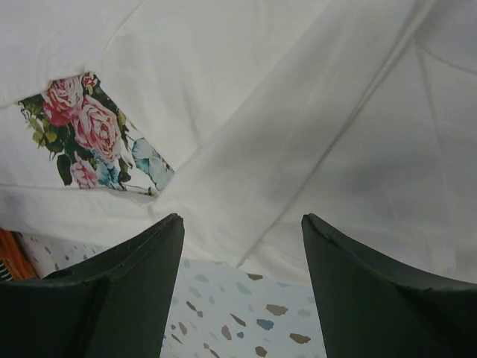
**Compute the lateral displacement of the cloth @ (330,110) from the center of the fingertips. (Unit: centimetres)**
4.8 cm to the right

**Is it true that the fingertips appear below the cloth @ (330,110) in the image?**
yes

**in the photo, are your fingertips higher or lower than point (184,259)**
higher

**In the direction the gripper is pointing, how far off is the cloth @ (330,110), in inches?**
2.0 in

